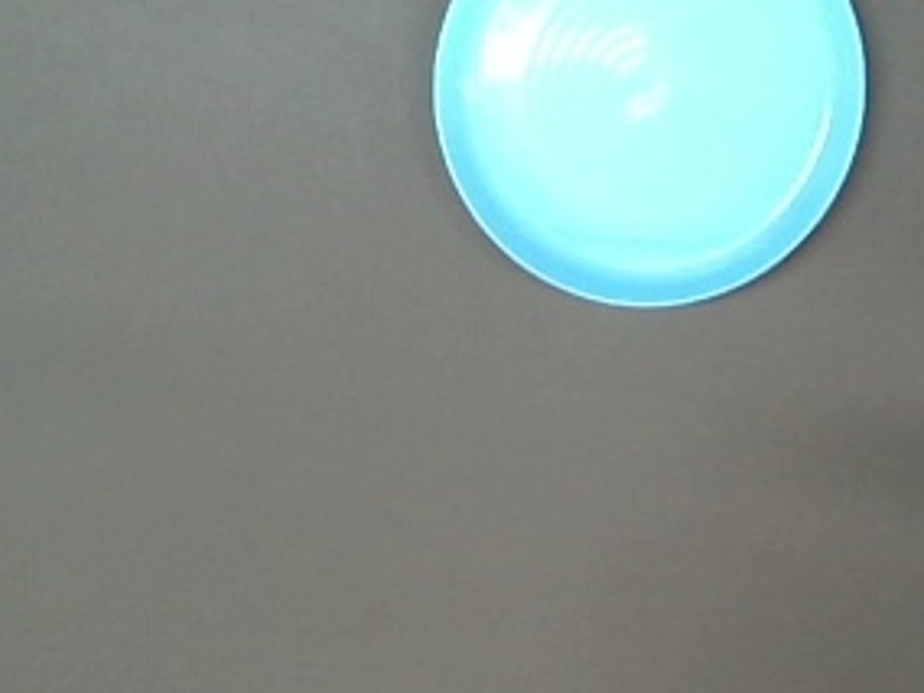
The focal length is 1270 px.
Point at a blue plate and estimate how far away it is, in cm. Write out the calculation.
Pixel: (652, 86)
Edge pixels: (434, 87), (867, 87)
Size in pixels = 867 - 434 = 433 px
Actual size ≈ 18.6 cm
Depth = focal length · actual size / size in pixels = 1270 · 18.6 / 433 = 54.6 cm
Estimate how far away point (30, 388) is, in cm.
62.2
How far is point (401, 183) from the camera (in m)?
0.579
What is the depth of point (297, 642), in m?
0.627
